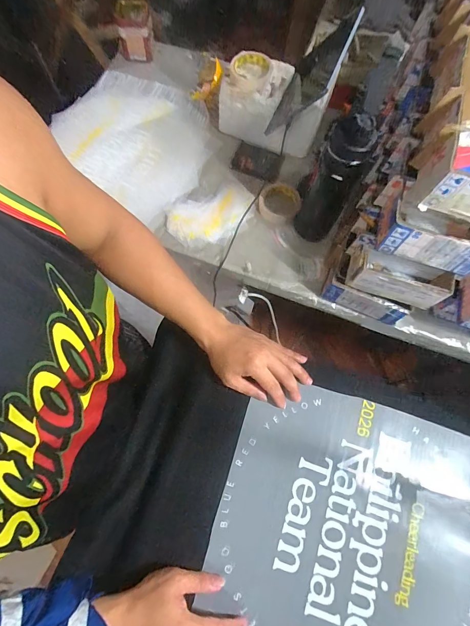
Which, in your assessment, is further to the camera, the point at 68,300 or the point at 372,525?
the point at 372,525

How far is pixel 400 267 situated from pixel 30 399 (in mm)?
605

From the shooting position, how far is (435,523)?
1.456 feet

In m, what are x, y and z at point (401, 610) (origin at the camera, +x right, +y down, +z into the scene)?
(0.208, 0.372, 0.407)

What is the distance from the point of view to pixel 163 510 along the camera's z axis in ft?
1.421

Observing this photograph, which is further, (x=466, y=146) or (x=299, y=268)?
(x=299, y=268)

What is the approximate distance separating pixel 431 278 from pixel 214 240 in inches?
16.96

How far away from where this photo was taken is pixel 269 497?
0.442m

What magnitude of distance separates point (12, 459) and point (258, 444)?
0.314 metres

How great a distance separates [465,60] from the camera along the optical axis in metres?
0.486

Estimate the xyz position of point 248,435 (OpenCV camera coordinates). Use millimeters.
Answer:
(19, 177, 468)

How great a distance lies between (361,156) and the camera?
1.711 ft

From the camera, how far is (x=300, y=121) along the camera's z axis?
716 mm

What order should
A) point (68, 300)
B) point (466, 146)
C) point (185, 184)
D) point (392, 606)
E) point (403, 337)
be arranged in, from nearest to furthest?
point (68, 300)
point (392, 606)
point (466, 146)
point (403, 337)
point (185, 184)

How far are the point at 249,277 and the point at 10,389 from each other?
553 millimetres

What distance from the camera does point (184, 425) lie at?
0.470m

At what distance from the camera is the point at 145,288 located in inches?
17.12

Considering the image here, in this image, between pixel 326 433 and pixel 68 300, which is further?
pixel 326 433

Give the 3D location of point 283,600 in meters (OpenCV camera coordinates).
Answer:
(0.061, 0.359, 0.403)

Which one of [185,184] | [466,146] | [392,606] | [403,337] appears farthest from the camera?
[185,184]

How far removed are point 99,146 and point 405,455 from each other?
0.858 metres

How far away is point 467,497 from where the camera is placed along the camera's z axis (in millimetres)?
460

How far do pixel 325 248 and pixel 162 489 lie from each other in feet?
1.877
